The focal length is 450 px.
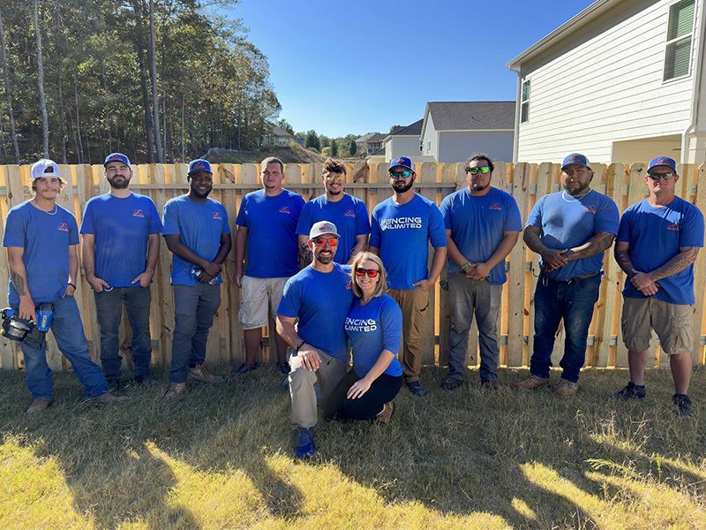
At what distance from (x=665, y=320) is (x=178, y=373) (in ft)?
13.2

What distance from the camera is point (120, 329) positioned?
450 cm

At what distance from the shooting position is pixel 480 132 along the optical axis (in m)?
30.2

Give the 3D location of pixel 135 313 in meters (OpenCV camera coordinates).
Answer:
(-1.95, 0.43, 4.02)

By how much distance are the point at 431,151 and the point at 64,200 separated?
3222 centimetres

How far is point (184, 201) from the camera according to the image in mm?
3922

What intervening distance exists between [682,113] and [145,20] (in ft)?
91.0

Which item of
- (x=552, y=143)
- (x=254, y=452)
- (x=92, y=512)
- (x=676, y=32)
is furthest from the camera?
(x=552, y=143)

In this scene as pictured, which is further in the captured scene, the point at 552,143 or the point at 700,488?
the point at 552,143

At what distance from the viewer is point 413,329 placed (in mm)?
3945

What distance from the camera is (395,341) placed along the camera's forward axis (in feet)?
10.00

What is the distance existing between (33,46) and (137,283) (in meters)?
32.0

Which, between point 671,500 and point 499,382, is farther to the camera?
point 499,382

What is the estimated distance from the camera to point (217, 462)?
291 cm

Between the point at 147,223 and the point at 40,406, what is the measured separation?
1.71m

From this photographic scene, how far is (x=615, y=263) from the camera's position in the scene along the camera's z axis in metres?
4.36

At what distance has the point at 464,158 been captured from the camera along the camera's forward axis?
1206 inches

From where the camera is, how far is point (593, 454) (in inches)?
117

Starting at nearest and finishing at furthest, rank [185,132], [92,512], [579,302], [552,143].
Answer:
[92,512] < [579,302] < [552,143] < [185,132]

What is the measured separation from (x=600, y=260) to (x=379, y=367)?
2.08 m

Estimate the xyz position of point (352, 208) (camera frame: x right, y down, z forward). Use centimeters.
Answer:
(0, -49, 387)

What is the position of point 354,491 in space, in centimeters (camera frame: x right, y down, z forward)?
(1, 132, 262)

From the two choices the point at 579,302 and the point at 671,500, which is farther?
the point at 579,302
